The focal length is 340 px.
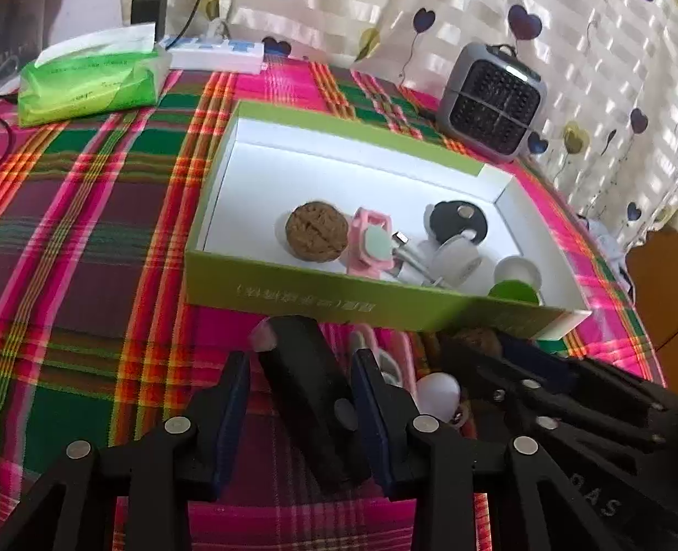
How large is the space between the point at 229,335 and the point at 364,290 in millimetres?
60

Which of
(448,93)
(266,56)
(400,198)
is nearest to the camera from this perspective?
(400,198)

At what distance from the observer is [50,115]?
0.179m

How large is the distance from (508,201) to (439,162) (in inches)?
3.13

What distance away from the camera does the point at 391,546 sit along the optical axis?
0.100 meters

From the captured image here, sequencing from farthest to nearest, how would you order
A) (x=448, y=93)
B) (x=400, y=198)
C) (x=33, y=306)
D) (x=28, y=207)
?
(x=448, y=93) > (x=400, y=198) > (x=28, y=207) > (x=33, y=306)

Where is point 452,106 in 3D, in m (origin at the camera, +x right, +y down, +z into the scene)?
(0.138, -0.195, 0.349)

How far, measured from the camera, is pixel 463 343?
0.467ft

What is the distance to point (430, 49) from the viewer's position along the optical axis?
43.5 centimetres

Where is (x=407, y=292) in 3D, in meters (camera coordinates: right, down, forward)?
(0.029, 0.007, 0.140)

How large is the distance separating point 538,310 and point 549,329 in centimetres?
3.8

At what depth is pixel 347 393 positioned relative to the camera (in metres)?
0.116

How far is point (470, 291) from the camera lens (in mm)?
201

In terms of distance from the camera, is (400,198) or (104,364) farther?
(400,198)

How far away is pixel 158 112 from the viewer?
0.765 feet

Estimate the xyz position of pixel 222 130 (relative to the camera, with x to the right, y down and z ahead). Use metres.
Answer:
(-0.089, -0.114, 0.237)

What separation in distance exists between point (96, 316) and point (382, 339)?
13.2 centimetres

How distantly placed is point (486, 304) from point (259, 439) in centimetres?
11.8

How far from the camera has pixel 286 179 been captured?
0.217 m

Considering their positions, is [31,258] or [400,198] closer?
[31,258]

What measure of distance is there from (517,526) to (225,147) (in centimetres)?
21.5

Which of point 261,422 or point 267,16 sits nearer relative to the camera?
point 261,422

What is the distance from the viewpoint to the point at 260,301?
139 mm
